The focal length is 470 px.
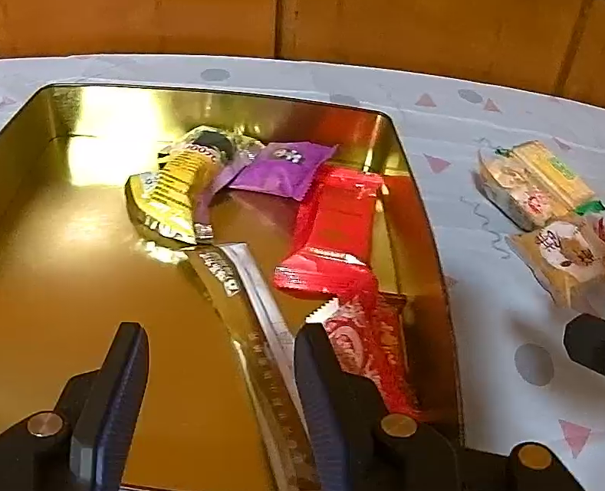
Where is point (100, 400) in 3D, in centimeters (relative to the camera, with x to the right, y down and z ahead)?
(-3.7, 3.0, 8.0)

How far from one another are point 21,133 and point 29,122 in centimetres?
1.5

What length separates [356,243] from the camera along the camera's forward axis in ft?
0.98

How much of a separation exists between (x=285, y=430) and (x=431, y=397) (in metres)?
0.07

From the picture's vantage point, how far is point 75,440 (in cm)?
7.0

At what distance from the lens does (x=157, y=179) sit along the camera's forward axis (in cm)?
28.6

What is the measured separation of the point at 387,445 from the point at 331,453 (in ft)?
0.04

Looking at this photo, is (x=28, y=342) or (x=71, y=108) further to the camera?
(x=71, y=108)

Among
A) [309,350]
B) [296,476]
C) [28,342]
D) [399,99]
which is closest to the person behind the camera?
[309,350]

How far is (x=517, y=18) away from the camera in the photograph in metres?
0.50

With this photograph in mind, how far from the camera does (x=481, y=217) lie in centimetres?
36.5

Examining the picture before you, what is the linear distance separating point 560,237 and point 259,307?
23.9cm

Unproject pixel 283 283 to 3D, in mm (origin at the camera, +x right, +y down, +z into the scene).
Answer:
(-11, 23, 287)

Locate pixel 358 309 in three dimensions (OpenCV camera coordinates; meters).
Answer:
(0.029, 0.033, 0.238)

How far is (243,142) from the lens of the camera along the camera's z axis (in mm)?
346

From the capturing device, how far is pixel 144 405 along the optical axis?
222 mm

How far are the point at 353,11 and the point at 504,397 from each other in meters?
0.43

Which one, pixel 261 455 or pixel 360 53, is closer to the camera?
pixel 261 455

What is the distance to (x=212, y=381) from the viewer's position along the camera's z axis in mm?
239

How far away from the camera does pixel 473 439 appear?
237 mm

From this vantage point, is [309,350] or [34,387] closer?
[309,350]

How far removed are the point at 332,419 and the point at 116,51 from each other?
0.55 m

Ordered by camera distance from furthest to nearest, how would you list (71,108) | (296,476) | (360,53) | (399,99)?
1. (360,53)
2. (399,99)
3. (71,108)
4. (296,476)
